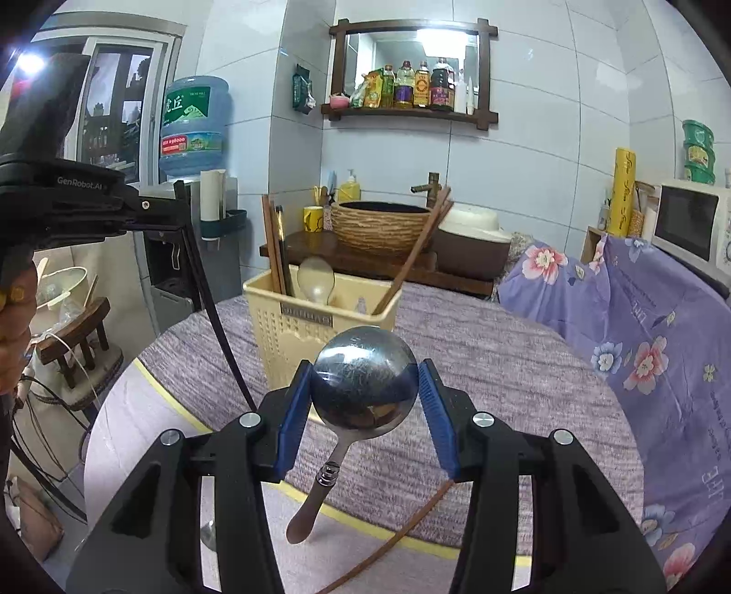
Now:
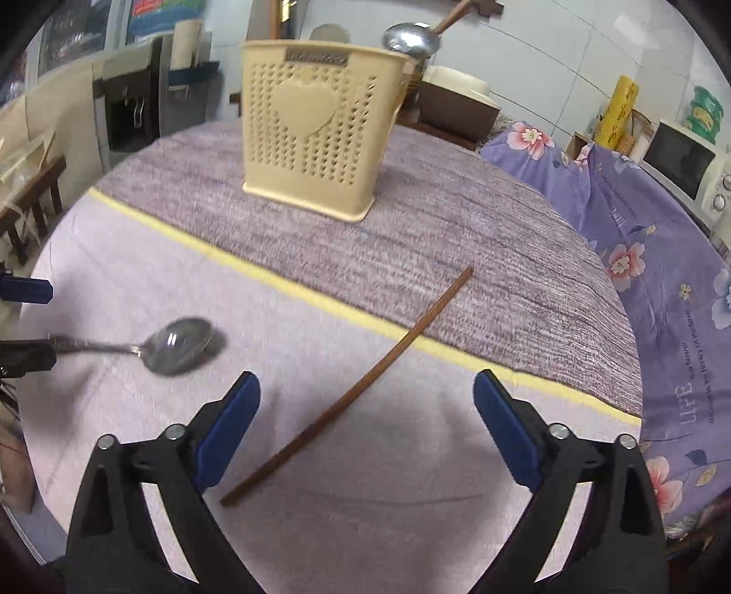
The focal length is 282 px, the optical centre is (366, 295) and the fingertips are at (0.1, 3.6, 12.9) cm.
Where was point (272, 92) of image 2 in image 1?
[277, 337]
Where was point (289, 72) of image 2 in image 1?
[287, 324]
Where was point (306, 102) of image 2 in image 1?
[306, 349]
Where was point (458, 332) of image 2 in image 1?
[438, 530]
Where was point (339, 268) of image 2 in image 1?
[346, 484]
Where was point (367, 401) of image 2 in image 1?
[358, 580]
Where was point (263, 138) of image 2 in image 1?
[278, 369]
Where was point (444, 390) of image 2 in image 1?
[418, 575]
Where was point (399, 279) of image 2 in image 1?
[394, 490]
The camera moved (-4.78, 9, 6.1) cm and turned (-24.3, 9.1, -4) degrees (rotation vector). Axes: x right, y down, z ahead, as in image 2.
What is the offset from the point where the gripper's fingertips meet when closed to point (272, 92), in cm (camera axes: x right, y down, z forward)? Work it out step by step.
In image 1: (277, 337)
Lens distortion: too large to triangulate
Depth by eye ≈ 17.5 cm
Right of the camera ≈ -7.6 cm
Down from the camera ≈ -16.4 cm
From the fingertips = (right, down, depth) − fingertips = (-7.6, -16.4, 17.5) − (0.1, 3.6, 12.9) = (-7.7, -20.0, 4.6) cm
Between the fingers? no
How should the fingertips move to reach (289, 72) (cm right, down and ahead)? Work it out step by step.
In image 1: (287, 324)
Lens distortion: too large to triangulate
Depth by eye ≈ 16.0 cm
Right of the camera ≈ -5.9 cm
Down from the camera ≈ -17.1 cm
From the fingertips = (right, down, depth) − fingertips = (-5.9, -17.1, 16.0) − (0.1, 3.6, 12.9) = (-6.0, -20.7, 3.1) cm
Between the fingers? no
